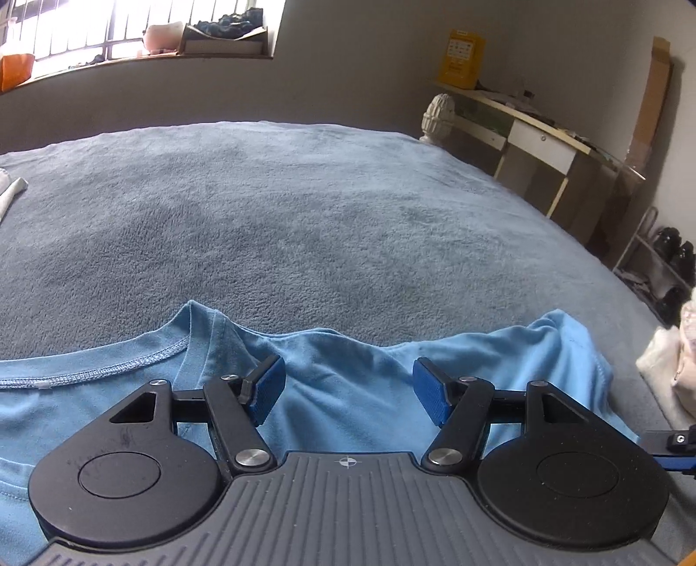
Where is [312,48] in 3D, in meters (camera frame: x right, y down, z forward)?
(-0.139, -0.926, 1.021)

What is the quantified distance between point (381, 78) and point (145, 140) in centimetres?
110.0

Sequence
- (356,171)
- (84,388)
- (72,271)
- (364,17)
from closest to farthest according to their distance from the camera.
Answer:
1. (84,388)
2. (72,271)
3. (356,171)
4. (364,17)

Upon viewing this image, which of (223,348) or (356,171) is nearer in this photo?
(223,348)

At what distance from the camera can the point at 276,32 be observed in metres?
0.95

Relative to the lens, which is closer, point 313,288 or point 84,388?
point 84,388

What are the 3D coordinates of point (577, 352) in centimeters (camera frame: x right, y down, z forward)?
(18.5, 5.3, 21.3)

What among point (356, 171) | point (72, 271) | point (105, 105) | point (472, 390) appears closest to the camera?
point (472, 390)

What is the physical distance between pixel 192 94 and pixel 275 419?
1.26 metres

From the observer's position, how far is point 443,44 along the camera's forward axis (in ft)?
3.70

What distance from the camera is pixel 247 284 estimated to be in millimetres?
216

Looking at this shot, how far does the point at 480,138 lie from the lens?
1.14m

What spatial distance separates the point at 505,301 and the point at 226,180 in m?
0.31

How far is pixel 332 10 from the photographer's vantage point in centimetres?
92.8

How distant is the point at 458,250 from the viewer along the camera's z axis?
315 mm

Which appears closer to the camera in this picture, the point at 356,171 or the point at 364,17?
the point at 356,171

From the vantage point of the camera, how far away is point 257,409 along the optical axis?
97mm

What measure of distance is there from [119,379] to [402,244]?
25.1 centimetres

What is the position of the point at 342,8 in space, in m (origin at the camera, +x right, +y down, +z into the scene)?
(-0.026, -1.085, 0.932)

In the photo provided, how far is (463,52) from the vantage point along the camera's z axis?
1.05 metres

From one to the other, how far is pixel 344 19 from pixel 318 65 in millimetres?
232

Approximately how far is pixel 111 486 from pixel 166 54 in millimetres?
1489

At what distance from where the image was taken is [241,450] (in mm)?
65
